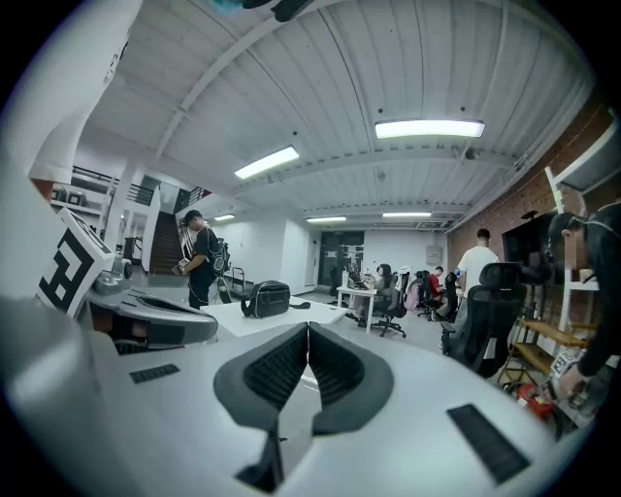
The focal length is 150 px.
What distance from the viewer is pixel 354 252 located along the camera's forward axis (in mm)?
5081

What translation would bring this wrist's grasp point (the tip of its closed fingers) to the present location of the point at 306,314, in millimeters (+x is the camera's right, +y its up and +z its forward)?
(-18, -321, 749)

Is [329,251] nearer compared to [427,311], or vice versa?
[427,311]

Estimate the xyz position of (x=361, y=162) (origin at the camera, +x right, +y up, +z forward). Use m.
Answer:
(0.796, 1.420, 1.994)

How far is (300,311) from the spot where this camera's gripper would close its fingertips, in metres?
0.877

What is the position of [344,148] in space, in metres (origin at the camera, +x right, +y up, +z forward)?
(0.535, 1.634, 1.940)

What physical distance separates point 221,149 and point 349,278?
3.120 metres

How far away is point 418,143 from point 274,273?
422.4cm

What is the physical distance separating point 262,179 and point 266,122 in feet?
4.992

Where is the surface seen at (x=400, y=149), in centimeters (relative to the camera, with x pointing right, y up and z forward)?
(134.7, 155.7, 171.7)

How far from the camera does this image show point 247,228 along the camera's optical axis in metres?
4.722

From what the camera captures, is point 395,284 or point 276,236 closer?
point 395,284

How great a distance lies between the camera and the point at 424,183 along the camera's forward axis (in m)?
2.372

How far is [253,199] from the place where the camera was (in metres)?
4.000

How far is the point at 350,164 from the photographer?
81.72 inches

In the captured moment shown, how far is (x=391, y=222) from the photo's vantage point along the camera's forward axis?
14.231 ft

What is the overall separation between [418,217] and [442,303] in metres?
2.437

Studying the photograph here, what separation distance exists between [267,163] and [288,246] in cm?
260.5

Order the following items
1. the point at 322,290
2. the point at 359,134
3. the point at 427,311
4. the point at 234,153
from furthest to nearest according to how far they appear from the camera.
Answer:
the point at 322,290
the point at 427,311
the point at 234,153
the point at 359,134

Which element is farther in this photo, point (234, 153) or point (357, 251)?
point (357, 251)

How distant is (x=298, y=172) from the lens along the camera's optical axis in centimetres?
253.4

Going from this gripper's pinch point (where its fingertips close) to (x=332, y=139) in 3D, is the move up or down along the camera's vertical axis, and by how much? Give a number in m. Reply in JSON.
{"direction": "up", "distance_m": 1.716}

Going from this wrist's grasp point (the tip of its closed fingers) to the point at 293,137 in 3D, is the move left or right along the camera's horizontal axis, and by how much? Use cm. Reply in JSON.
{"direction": "left", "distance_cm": 23.8}

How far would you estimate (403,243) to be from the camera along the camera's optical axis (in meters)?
4.376

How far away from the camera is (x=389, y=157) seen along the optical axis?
1792mm

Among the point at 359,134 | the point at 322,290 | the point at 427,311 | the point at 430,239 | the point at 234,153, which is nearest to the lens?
the point at 359,134

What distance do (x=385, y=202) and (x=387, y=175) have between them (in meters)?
1.205
